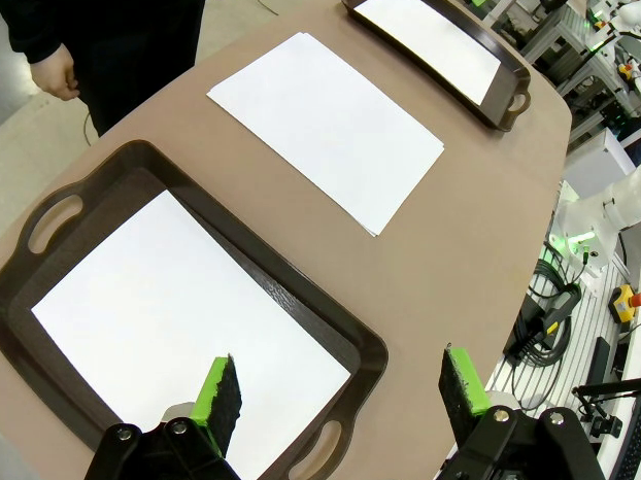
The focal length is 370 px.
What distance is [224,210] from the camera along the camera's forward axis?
39.3cm

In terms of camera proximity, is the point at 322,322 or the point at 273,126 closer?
the point at 322,322

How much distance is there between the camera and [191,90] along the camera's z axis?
457 mm

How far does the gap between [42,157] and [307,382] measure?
1437 mm

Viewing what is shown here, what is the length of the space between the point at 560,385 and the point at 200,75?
3.043 feet

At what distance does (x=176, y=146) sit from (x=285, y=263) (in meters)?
0.200

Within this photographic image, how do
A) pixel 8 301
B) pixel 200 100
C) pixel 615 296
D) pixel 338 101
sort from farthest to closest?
pixel 615 296 > pixel 338 101 > pixel 200 100 > pixel 8 301

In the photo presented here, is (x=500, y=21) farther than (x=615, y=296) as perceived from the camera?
Yes

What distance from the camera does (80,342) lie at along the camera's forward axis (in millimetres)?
322

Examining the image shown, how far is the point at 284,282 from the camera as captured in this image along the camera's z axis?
1.335ft

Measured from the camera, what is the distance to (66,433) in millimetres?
289

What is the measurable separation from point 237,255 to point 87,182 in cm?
19.4

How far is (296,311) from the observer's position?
1.330ft

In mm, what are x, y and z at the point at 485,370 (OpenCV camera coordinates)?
(231, 182, 464)

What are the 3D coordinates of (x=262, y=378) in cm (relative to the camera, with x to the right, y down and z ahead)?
(-6.1, 14.6, 37.2)

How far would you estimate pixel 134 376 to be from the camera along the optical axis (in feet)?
1.084

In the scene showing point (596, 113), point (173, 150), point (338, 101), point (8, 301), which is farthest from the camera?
point (596, 113)

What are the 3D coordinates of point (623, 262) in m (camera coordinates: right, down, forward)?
(0.997, 0.071, 0.932)

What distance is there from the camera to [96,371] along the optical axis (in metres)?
0.318

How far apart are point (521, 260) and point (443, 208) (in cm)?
17.1

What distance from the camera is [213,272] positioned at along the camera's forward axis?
391 mm

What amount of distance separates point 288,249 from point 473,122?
426 millimetres

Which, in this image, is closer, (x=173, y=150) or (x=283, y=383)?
(x=283, y=383)
